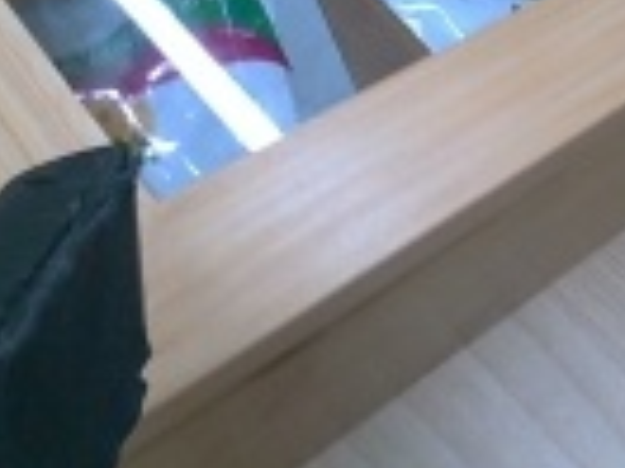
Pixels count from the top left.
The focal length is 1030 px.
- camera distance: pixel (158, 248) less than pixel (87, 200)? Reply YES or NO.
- NO
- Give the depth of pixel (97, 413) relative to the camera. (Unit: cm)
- Estimated at 8.6 cm.
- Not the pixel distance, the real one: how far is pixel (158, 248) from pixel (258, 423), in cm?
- They're about 4.3 cm apart.
